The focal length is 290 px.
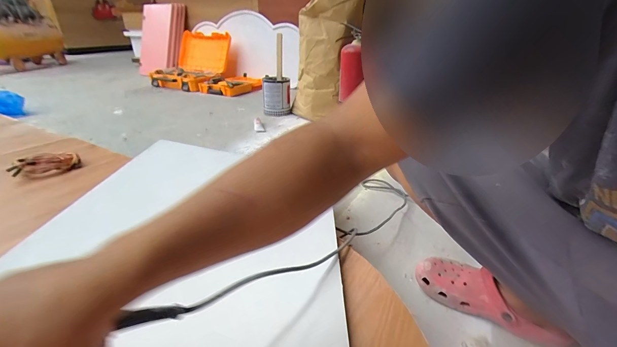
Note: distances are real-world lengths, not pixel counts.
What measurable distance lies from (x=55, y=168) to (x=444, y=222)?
1.009 meters

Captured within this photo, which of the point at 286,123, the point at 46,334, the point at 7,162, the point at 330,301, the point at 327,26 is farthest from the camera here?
the point at 286,123

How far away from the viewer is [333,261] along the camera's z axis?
0.491 m

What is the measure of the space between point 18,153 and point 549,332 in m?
1.389

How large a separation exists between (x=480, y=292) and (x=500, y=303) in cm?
3.2

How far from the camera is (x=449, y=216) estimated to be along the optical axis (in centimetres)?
44.2

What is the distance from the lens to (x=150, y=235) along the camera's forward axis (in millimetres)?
204

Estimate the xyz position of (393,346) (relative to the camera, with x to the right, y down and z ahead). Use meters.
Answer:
(0.111, 0.226, 0.382)

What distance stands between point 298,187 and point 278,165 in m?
0.024

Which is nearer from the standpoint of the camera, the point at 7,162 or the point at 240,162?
the point at 240,162

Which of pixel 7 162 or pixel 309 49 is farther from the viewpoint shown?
pixel 309 49

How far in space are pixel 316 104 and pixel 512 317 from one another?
124.4 centimetres

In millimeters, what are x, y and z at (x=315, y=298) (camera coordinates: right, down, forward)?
(11, 180, 422)

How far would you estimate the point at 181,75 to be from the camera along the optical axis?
2.528m

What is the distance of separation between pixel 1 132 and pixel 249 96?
1.372m

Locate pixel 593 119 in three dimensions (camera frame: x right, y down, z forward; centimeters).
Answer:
(19.3, -3.7, 19.9)

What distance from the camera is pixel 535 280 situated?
0.357 meters

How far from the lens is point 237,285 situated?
0.323 meters

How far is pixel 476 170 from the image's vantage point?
379 millimetres

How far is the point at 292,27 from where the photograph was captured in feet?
8.451

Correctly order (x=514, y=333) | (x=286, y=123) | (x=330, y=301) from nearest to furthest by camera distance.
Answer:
(x=330, y=301) → (x=514, y=333) → (x=286, y=123)

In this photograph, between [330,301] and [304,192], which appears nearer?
[304,192]

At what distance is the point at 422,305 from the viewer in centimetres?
55.7
